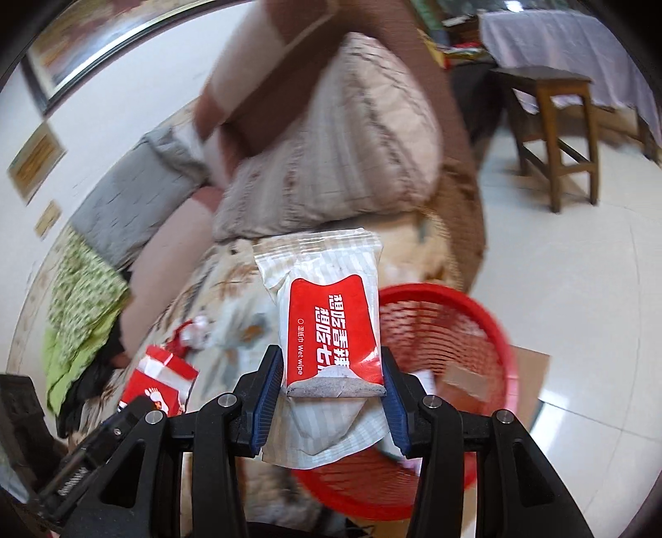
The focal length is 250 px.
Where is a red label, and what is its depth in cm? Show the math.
Location: (329, 329)
Edge pixels: (288, 329), (372, 329)
Size in the image = 372 - 288 = 84 px
Actual size ≈ 3.7 cm
Depth = focal length · actual size / size in the image = 250 · 3.7 / 84 = 11.0 cm
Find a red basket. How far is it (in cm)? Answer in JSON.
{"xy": [430, 325], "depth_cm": 23.1}
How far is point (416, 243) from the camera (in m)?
0.327
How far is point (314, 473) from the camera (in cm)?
17.4
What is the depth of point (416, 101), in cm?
27.8
